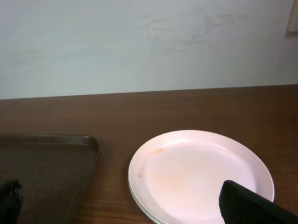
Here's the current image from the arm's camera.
From the end effector fingertips to the top plate located at (201, 175) it is 10 inches.
